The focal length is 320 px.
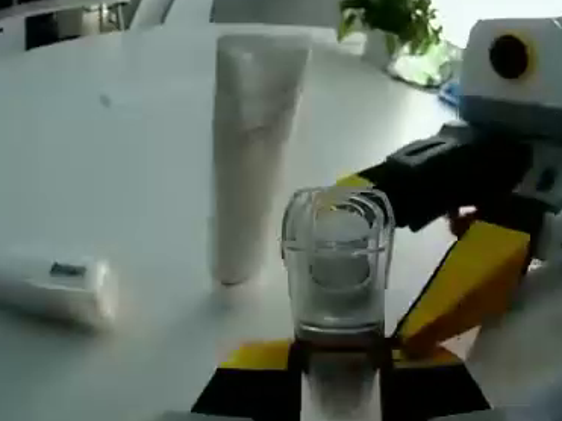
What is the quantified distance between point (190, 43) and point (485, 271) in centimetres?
93.8

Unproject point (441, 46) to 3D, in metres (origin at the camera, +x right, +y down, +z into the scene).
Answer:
(0.579, -0.619, 0.980)

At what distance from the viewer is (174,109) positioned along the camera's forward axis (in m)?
0.46

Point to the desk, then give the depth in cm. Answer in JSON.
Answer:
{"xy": [79, 132], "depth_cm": 37.8}

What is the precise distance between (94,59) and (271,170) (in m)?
0.71

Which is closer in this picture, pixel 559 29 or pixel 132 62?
pixel 559 29

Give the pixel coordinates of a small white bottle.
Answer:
(41,282)

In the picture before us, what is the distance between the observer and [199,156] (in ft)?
1.25

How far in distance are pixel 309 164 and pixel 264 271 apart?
0.613 ft

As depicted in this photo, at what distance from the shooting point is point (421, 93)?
33.12 inches

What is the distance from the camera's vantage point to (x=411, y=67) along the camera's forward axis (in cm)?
100.4

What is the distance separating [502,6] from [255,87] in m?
2.54

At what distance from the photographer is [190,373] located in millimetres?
190

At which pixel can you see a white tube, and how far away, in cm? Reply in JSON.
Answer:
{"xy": [249, 155], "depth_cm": 15.3}

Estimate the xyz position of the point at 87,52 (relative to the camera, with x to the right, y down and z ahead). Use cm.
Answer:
(-53.5, -39.3, 66.2)

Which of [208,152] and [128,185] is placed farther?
[208,152]

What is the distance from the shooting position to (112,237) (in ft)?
0.86

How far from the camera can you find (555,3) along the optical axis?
1.24 metres

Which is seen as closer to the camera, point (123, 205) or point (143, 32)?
point (123, 205)

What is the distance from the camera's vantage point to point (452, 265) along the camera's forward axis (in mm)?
87
